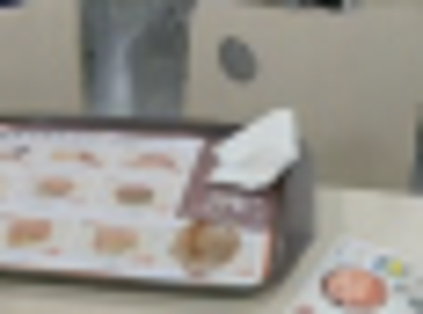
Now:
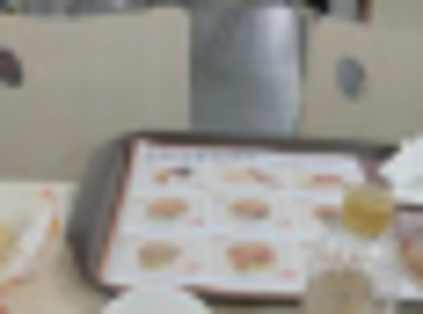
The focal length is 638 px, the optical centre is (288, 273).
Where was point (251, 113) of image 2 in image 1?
hidden
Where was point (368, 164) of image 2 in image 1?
[209, 143]
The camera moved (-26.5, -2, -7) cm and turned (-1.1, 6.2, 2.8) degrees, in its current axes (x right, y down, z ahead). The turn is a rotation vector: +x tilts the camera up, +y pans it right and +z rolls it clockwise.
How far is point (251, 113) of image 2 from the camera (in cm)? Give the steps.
Match in image 1: hidden, so can't triangulate
Depth ≈ 256.6 cm
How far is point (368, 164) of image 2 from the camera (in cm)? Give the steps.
Match in image 1: (209, 143)
Lens distortion: small
With the camera's turn undone = (209, 143) rotated by (1.1, -6.2, -2.8) degrees = (130, 133)
Parallax in x = 130 - 368 = -238 px
Pixels from centre = 130 - 288 = -158 px
Depth = (focal length · move right - pixels from centre · move ahead) / parallax = (638 · (-26.5) - (-158) · (-7)) / (-238) = (-16907 - 1106) / (-238) = -18013 / (-238) = 75.7 cm
